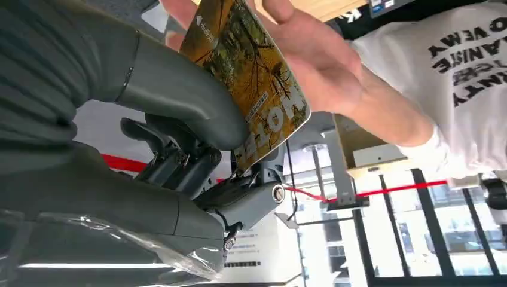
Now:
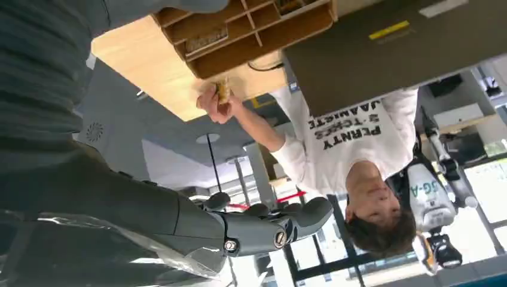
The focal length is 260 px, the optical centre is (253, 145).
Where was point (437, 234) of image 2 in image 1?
out of view
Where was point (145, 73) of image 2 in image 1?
out of view
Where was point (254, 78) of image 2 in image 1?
out of view
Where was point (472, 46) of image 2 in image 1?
out of view
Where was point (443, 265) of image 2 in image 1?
out of view
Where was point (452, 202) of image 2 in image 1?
out of view
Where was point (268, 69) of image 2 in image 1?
out of view
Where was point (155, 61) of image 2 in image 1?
out of view
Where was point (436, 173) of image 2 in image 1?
out of view
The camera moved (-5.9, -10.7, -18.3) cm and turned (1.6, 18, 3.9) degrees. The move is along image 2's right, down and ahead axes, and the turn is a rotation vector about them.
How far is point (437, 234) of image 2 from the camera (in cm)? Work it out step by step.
Match in image 1: out of view, so can't triangulate
Depth ≈ 183.0 cm
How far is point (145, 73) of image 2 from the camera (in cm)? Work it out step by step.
Match in image 1: out of view, so can't triangulate
Depth ≈ 53.0 cm
